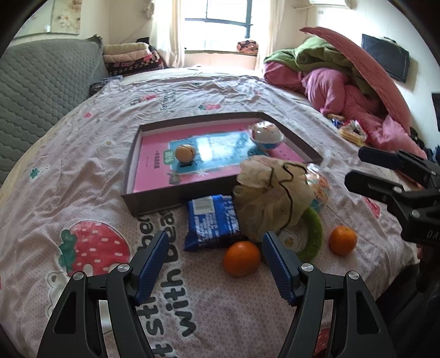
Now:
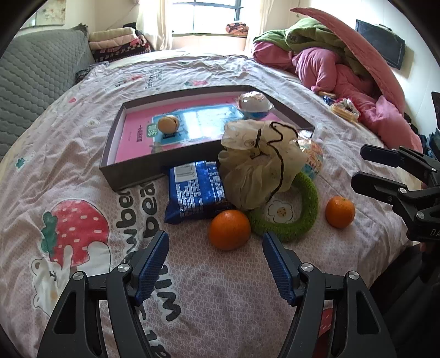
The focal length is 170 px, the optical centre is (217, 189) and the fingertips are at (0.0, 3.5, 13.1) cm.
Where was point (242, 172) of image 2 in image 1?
[255, 208]
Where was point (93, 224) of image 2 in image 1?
[114, 247]
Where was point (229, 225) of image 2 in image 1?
[241, 253]
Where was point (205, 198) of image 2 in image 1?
[221, 230]
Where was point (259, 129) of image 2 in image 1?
[272, 168]
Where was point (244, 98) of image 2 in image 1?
[258, 129]
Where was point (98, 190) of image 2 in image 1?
[117, 214]
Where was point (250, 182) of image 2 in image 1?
[262, 217]
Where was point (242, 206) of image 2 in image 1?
[254, 238]
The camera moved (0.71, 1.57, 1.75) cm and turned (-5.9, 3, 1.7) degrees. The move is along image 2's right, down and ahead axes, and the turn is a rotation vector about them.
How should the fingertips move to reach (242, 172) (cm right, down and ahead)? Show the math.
Match in image 1: (255, 208)
Lens distortion: small
Corrected for the turn = (255, 208) rotated by (5.9, -3, -1.7) degrees = (246, 189)
Disparity in y = 189 - 172 = 17 px
Pixels from centre = 189 - 189 = 0 px
Depth = (focal length × move down - pixels from centre × move ahead) / disparity = (170 × 1.57 - 0 × 1.75) / 17 = (266.9 - 0) / 17 = 266.9 / 17 = 15.7 cm
Right of the camera = (x - centre x) × depth / focal length = (242 - 217) × 15.7 / 170 = 2.3 cm
Down from the camera = (y - centre y) × depth / focal length = (172 - 189) × 15.7 / 170 = -1.6 cm
Offset = (right, down, depth) - fingertips = (2.3, -1.6, 15.7) - (0.0, 3.5, 13.1) = (2.3, -5.1, 2.6) cm
If I closed now, would that point be between the fingertips? no
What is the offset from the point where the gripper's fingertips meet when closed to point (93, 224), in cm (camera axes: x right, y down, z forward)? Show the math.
Match in image 1: (114, 247)
Lens distortion: too large to triangulate
Estimated depth ≈ 13.9 cm
Right of the camera ≈ -12.8 cm
Down from the camera ≈ 3.6 cm
Offset = (right, down, depth) - fingertips = (-12.8, 3.6, 13.9) - (0.0, 3.5, 13.1) = (-12.8, 0.1, 0.8) cm
If I closed now, would that point be between the fingertips? no
